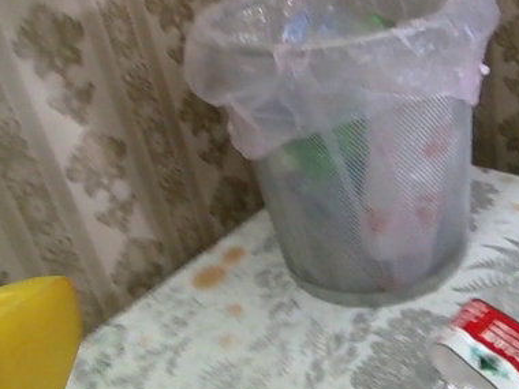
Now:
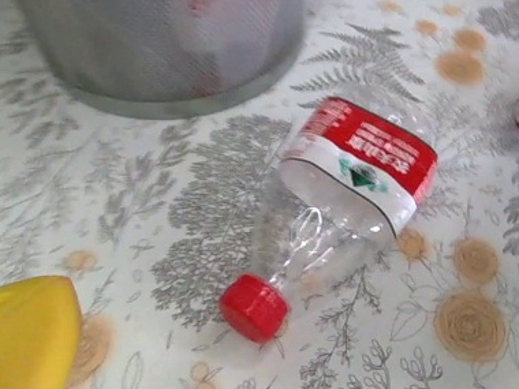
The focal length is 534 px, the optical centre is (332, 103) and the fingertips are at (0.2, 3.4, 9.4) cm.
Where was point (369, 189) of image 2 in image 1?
[492, 373]
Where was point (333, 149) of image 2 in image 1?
[468, 339]
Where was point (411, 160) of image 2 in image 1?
out of view
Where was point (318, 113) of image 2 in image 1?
[462, 311]
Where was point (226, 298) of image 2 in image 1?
out of view
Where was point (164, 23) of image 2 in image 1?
[355, 239]
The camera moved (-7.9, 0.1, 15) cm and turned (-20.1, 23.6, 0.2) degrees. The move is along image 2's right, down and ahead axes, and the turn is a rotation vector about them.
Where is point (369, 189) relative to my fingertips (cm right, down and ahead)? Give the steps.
Match in image 1: (492, 373)
Lens distortion: small
Without the rotation = (492, 373) rotated by (20.1, -23.6, -0.2) degrees = (261, 159)
Disparity in x = 261 - 369 = -108 px
Pixels from centre = 261 - 332 = -71 px
Depth = (focal length * move right - pixels from centre * move ahead) / disparity = (534 * (-7.9) - (-71) * 15) / (-108) = (-4218.6 - (-1065)) / (-108) = -3153.6 / (-108) = 29.2 cm
Right of the camera = (x - centre x) * depth / focal length = (369 - 332) * 29.2 / 534 = 2.0 cm
Down from the camera = (y - centre y) * depth / focal length = (189 - 103) * 29.2 / 534 = 4.7 cm
From the fingertips = (right, down, depth) - fingertips = (2.0, 4.7, 29.2) - (0.2, 3.4, 9.4) = (1.8, 1.3, 19.8) cm
Would the fingertips close on that exact spot? no
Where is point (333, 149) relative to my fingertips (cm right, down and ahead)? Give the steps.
Match in image 1: (468, 339)
Lens distortion: small
Without the rotation = (468, 339) rotated by (20.1, -23.6, -0.2) degrees = (241, 134)
Disparity in x = 241 - 333 = -92 px
Pixels from centre = 241 - 332 = -91 px
Depth = (focal length * move right - pixels from centre * move ahead) / disparity = (534 * (-7.9) - (-91) * 15) / (-92) = (-4218.6 - (-1365)) / (-92) = -2853.6 / (-92) = 31.0 cm
Right of the camera = (x - centre x) * depth / focal length = (333 - 332) * 31.0 / 534 = 0.1 cm
Down from the camera = (y - centre y) * depth / focal length = (149 - 103) * 31.0 / 534 = 2.7 cm
From the fingertips = (right, down, depth) - fingertips = (0.1, 2.7, 31.0) - (0.2, 3.4, 9.4) = (-0.1, -0.7, 21.6) cm
Would the fingertips close on that exact spot? no
